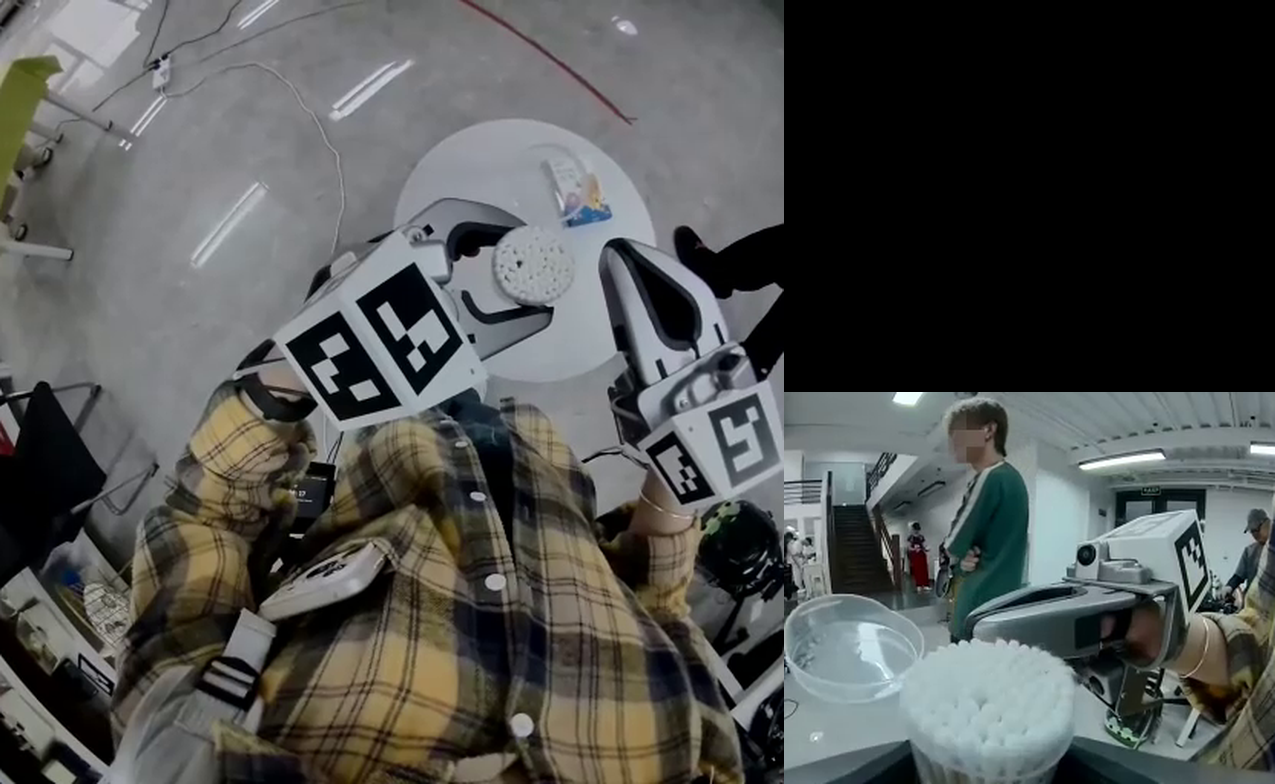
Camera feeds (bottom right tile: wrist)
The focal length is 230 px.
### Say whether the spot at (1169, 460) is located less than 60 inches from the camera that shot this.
Nope

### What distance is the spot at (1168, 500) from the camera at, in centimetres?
468.3

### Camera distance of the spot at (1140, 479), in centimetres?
444.6

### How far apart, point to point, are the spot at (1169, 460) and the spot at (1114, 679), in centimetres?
453.2

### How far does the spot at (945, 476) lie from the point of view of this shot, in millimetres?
4701

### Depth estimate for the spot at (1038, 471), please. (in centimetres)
343.9

